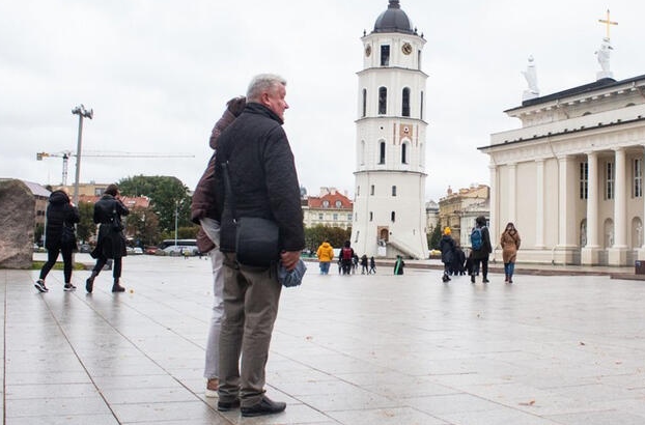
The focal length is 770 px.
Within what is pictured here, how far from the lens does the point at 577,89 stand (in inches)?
2416

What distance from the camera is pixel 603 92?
56409 millimetres

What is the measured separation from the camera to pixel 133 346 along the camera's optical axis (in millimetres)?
7694

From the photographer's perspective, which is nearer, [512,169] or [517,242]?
[517,242]

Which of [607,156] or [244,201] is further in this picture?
[607,156]

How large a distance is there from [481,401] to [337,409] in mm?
1059

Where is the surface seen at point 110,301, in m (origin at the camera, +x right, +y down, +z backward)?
(-3.54, 1.48, -12.81)

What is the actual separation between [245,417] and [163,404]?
635 millimetres

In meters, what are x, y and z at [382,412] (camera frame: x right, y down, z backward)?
(0.39, 1.29, -4.98)

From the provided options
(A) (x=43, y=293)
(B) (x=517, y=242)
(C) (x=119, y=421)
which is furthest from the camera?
(B) (x=517, y=242)

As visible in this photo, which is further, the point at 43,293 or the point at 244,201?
the point at 43,293

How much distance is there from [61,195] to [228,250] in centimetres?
1043

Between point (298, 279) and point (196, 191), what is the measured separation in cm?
111

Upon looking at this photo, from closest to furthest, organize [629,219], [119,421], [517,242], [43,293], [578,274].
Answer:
1. [119,421]
2. [43,293]
3. [517,242]
4. [578,274]
5. [629,219]

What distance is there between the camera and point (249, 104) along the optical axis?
5.25 meters

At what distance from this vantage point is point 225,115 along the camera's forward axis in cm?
586

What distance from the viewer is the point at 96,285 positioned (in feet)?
55.9

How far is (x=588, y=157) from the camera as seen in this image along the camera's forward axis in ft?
177

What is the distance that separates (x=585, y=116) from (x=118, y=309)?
163 feet

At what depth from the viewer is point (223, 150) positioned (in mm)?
5263

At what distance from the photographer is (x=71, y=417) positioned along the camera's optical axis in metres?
4.70

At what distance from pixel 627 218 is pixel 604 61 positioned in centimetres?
1743

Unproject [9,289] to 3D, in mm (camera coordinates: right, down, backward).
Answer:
(-5933, 1466, -14544)
